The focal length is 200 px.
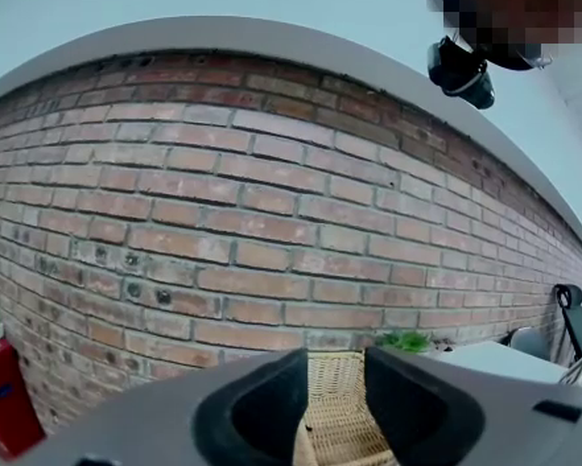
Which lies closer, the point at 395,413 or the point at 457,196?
the point at 395,413

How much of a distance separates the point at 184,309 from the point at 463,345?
2.564 ft

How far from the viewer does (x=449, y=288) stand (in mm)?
428

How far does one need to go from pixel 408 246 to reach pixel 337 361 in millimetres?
328

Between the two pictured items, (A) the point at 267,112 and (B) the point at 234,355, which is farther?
(A) the point at 267,112

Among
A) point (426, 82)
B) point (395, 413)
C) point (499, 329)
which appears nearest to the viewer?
point (395, 413)

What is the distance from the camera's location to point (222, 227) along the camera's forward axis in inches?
15.76

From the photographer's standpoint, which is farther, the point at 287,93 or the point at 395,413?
the point at 287,93

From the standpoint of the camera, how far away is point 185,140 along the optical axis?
0.411m

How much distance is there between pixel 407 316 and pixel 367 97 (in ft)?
1.918

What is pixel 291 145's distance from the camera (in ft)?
1.401

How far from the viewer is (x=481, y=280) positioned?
1.445ft

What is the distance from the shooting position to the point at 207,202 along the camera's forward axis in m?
0.403

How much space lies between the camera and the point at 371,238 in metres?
0.422

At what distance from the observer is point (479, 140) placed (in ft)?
1.404

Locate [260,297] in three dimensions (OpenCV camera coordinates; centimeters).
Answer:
(-6.4, 12.9, 39.3)

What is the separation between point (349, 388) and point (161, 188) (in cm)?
51.6

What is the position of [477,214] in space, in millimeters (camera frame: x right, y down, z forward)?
(575, -75, 459)

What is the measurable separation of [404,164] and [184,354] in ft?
2.235

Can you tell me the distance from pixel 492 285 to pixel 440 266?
0.963 ft

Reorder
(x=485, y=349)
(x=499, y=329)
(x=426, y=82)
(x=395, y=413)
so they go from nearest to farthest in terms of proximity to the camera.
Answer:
(x=395, y=413) < (x=426, y=82) < (x=485, y=349) < (x=499, y=329)

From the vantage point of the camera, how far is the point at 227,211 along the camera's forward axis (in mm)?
404

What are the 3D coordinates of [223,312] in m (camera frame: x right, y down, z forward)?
(-0.140, 0.156, 0.384)
